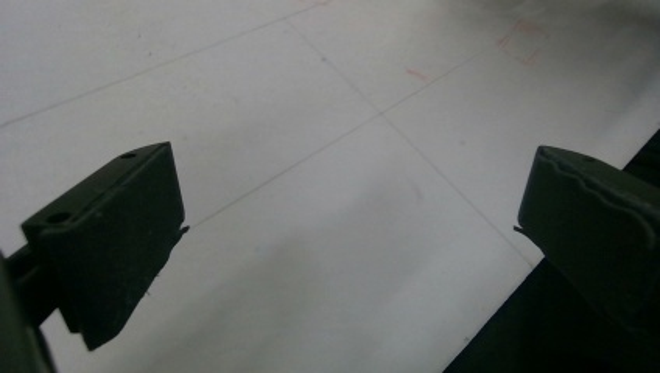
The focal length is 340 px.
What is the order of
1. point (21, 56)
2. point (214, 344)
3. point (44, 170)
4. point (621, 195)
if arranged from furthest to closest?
point (21, 56) > point (44, 170) > point (214, 344) > point (621, 195)

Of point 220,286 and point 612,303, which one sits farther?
point 220,286

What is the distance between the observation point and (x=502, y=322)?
0.14 meters

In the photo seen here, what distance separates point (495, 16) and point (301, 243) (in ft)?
0.73

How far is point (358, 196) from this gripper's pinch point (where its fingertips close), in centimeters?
5.7

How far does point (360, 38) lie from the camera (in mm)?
216

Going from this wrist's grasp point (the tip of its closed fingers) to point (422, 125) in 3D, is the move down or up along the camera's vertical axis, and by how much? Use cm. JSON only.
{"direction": "up", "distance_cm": 3.0}

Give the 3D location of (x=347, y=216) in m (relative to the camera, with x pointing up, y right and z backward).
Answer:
(-0.014, 0.008, -0.158)

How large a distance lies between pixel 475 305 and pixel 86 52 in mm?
235

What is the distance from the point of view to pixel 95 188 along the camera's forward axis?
0.07 meters

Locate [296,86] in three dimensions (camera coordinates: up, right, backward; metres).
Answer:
(0.057, -0.019, -0.191)

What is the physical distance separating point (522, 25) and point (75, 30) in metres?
0.29

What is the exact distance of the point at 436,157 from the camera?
18.0 cm

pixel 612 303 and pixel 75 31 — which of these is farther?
pixel 75 31

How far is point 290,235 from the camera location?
15.0cm

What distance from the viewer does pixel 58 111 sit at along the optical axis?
0.16 metres

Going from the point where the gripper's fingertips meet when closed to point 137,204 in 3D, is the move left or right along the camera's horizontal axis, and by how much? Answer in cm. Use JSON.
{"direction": "left", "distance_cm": 4.4}

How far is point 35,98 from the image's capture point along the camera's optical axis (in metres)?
0.17

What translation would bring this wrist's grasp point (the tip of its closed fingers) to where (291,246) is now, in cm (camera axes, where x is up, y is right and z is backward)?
(-3.1, -2.1, -4.0)

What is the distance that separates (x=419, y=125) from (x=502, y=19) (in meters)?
0.13

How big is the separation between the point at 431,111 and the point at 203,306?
156 millimetres

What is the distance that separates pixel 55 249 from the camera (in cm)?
5.3

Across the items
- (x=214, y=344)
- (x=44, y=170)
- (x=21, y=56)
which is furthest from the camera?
(x=21, y=56)

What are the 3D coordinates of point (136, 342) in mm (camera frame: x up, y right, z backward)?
(-58, -72, -124)

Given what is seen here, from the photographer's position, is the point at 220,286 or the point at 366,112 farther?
the point at 366,112

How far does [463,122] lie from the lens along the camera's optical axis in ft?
0.64

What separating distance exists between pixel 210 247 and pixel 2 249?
8.0cm
